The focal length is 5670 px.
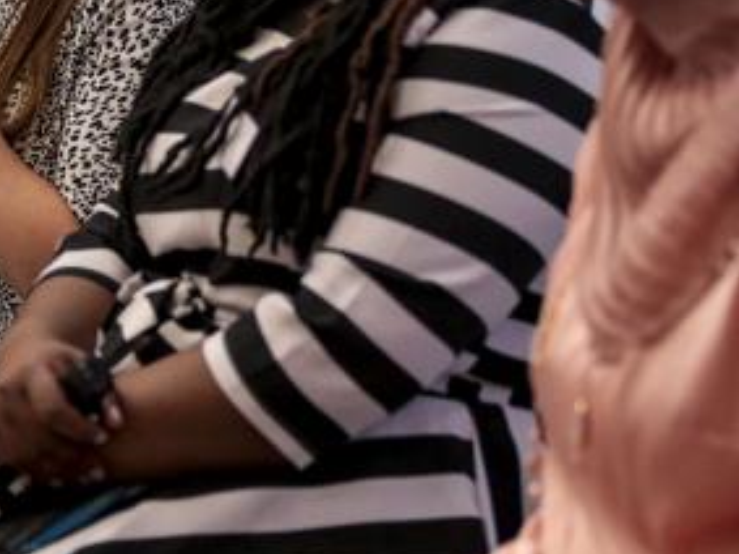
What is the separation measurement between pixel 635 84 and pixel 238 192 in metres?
1.13

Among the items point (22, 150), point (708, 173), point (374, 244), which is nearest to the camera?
point (708, 173)

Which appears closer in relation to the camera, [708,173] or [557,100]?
[708,173]

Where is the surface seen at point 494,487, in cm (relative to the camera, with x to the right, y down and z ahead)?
(11, 18, 482)

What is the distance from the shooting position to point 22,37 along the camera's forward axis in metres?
5.94

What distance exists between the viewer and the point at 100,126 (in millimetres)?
5770

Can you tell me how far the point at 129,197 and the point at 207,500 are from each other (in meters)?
0.64

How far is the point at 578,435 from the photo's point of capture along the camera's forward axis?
372 cm

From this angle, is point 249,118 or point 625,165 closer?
point 625,165

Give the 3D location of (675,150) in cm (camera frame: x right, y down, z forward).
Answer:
(19, -8, 361)

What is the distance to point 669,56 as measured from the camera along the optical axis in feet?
12.1

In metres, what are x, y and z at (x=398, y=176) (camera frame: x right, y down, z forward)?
(0.02, -0.08, 4.56)

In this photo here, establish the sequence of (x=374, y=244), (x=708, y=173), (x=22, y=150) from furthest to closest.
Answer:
(x=22, y=150) > (x=374, y=244) > (x=708, y=173)

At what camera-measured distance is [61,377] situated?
15.6 feet

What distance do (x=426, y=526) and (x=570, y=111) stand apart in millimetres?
371

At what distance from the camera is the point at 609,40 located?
3.85 metres

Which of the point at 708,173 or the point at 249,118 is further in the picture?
the point at 249,118

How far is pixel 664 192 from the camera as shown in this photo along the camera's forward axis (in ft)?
11.7

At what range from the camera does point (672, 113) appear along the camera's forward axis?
3.62m

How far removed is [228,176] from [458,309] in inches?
16.5

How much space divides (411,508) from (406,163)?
1.04 ft

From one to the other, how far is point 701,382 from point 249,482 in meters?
1.27

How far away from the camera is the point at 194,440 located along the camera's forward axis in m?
4.68
